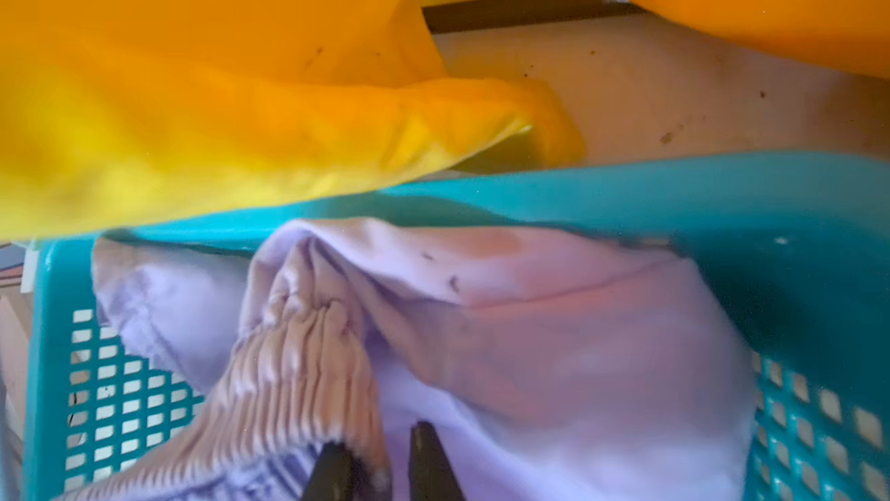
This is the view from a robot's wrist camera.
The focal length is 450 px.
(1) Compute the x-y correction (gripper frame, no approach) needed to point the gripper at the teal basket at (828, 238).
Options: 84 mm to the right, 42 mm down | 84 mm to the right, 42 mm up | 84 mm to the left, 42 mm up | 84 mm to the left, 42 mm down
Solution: 84 mm to the right, 42 mm up
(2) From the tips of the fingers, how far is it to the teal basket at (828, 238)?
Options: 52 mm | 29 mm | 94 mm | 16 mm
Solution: 94 mm
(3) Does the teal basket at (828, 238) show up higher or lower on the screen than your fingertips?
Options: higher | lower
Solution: higher
